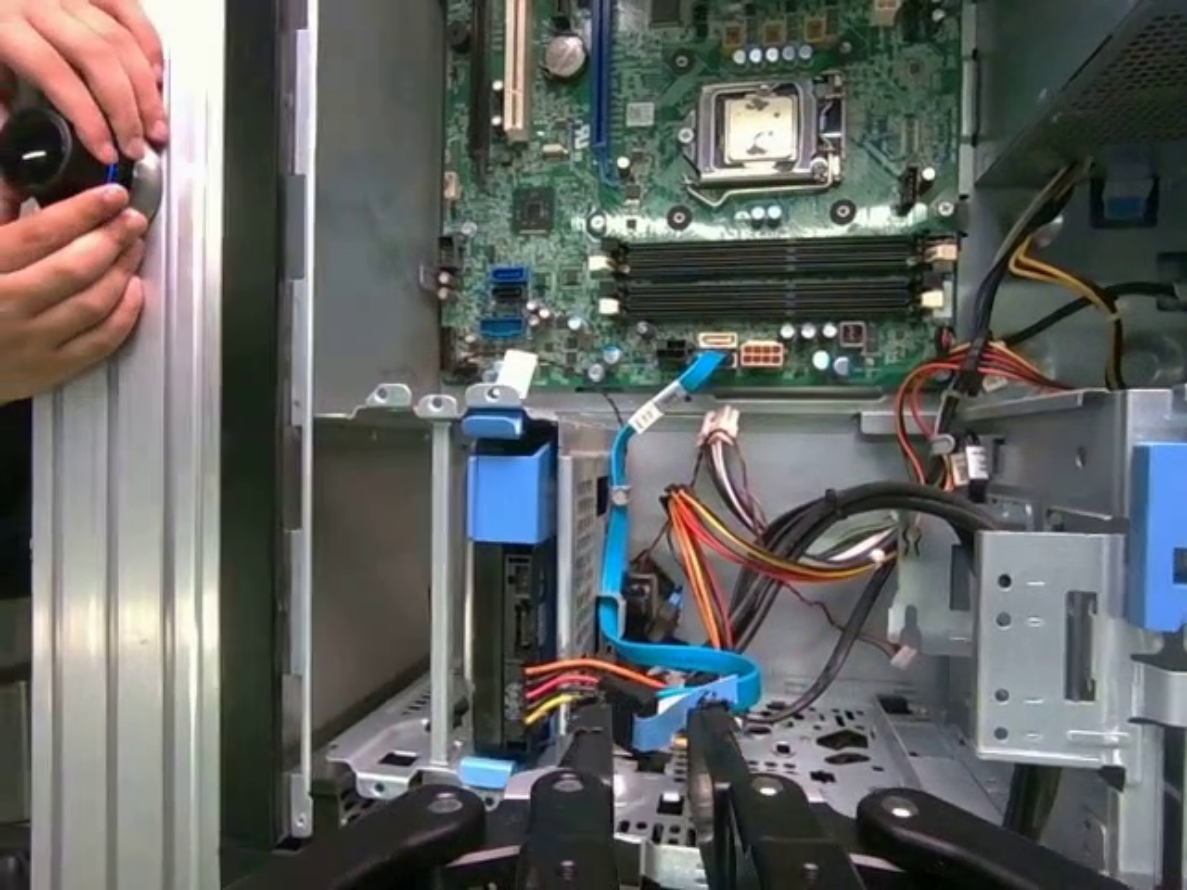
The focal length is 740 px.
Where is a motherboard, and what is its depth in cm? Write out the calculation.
Location: (681, 177)
Edge pixels: (444, 195), (959, 195)
Size in pixels = 959 - 444 = 515 px
Real size ~ 24.5 cm
Distance = focal length * real size / size in pixels = 740 * 24.5 / 515 = 35.2 cm
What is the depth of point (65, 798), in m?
0.45
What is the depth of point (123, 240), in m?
0.41
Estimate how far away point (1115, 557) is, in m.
0.19
